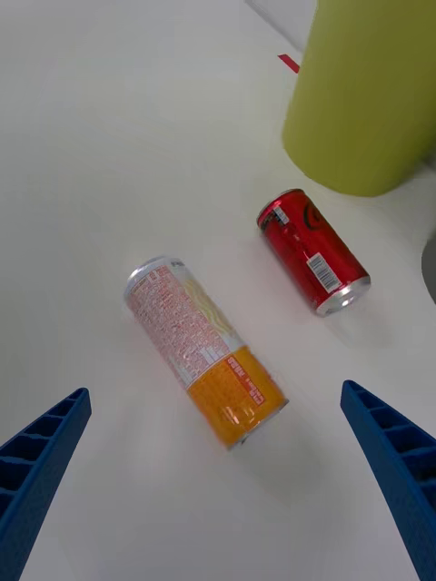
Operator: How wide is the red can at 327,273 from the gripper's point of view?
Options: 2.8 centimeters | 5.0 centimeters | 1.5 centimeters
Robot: 5.0 centimeters
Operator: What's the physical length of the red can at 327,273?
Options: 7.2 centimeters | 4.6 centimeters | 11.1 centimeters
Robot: 11.1 centimeters
